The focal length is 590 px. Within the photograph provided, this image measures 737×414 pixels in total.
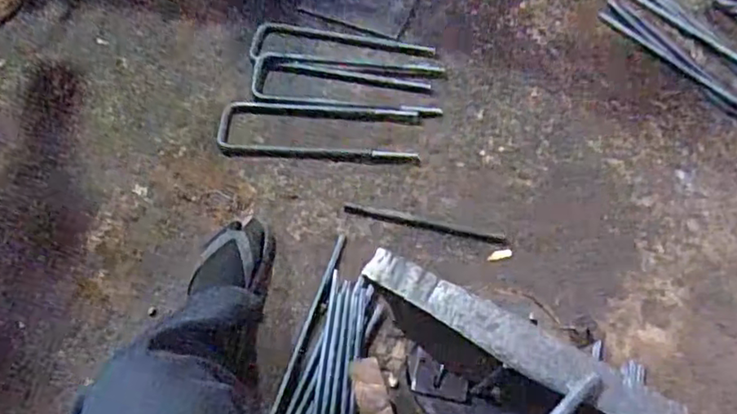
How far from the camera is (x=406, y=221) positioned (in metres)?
1.013

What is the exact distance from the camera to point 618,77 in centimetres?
118.4

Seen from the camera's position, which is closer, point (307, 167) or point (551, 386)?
point (551, 386)

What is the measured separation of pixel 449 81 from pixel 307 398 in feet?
2.167

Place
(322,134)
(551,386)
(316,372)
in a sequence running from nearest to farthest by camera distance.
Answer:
(551,386) → (316,372) → (322,134)

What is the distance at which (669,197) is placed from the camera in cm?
104.1

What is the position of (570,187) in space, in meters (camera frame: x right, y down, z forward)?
(0.359, -0.034, 1.056)

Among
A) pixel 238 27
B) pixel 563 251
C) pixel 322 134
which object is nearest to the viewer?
pixel 563 251

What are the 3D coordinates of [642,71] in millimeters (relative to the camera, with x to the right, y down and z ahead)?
(552, -273, 1194)

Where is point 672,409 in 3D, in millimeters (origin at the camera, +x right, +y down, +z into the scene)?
(261, 174, 510)

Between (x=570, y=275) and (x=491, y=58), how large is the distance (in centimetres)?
47.8

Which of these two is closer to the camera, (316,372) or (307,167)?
(316,372)

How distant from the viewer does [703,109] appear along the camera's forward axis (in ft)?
3.753

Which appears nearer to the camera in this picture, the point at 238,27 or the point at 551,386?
the point at 551,386

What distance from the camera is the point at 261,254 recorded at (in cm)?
92.8

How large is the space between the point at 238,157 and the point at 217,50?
0.885ft

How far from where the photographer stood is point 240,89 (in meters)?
1.135

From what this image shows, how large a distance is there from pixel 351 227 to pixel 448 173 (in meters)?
0.208

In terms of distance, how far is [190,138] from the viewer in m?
1.079

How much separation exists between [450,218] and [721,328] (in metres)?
0.459

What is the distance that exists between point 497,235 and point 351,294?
0.274 meters

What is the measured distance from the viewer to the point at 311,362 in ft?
2.841

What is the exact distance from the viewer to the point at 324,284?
36.62 inches
